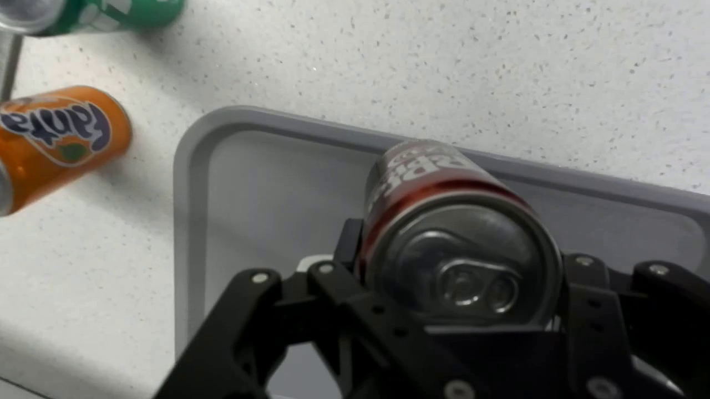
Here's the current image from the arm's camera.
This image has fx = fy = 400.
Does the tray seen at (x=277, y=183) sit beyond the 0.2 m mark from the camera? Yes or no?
yes
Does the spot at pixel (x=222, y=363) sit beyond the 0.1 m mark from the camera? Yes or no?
no
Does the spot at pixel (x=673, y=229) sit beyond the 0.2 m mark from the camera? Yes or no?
yes
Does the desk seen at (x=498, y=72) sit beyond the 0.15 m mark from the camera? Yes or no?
yes
